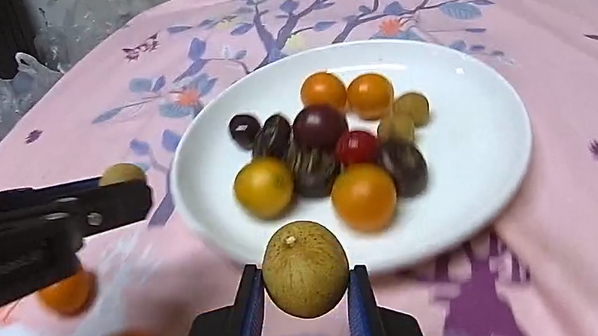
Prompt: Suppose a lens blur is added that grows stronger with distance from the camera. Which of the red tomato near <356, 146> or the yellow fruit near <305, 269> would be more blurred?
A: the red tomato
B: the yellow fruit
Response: A

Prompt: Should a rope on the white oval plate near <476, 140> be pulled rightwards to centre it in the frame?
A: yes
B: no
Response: B

